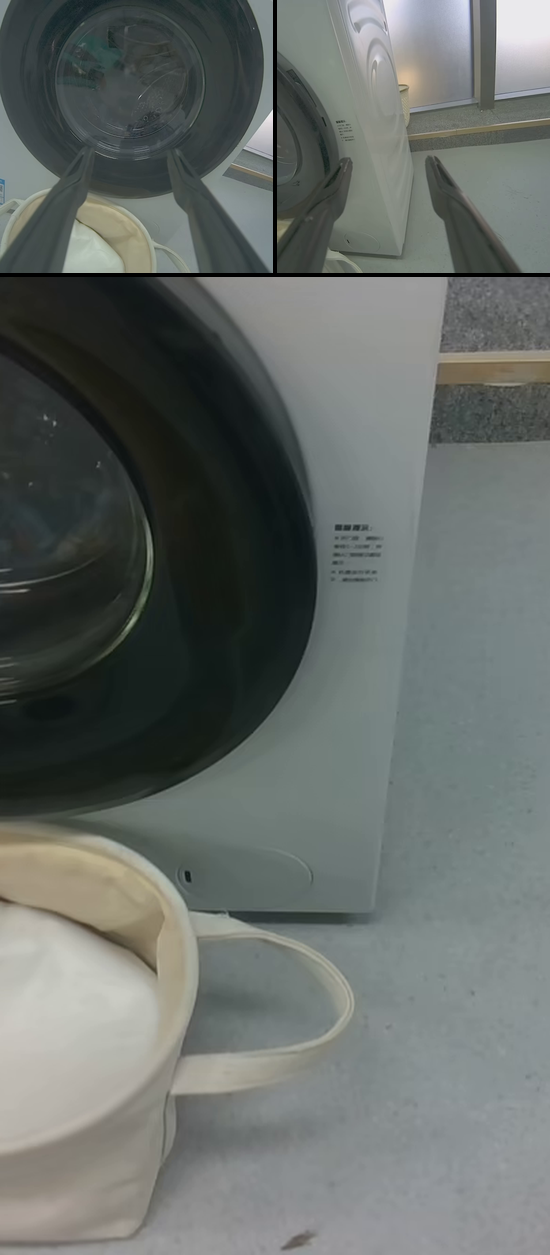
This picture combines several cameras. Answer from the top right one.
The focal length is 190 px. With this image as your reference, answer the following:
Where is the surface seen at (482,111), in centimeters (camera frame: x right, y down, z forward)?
(44.9, -17.0, 130.5)

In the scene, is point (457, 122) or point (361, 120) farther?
point (457, 122)

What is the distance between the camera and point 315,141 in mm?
364

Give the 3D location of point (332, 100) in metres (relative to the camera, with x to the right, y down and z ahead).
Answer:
(-0.163, -0.072, 0.356)

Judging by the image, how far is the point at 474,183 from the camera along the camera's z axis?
890 mm

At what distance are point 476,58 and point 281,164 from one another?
3.932 feet

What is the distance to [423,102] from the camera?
1422 mm

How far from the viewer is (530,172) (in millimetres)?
906

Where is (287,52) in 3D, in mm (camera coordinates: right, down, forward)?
(-237, -159, 318)

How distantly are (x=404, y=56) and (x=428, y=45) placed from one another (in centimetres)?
16.9

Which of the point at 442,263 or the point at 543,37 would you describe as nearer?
the point at 442,263

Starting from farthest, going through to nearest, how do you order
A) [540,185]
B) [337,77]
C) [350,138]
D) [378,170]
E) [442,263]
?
[540,185] > [442,263] > [378,170] > [350,138] > [337,77]

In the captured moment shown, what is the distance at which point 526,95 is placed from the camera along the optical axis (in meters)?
1.320

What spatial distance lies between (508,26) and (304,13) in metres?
1.236

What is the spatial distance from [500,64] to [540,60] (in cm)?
23.9

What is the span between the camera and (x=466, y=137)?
3.760 ft

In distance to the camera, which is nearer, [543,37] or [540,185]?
[540,185]

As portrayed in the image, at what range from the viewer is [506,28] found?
1.174m

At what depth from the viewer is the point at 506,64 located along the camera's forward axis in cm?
128.1

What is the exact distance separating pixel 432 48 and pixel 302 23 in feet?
3.468

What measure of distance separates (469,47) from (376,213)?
1.158 metres

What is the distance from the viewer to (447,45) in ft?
4.024

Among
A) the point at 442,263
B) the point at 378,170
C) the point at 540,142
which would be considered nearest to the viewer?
the point at 378,170
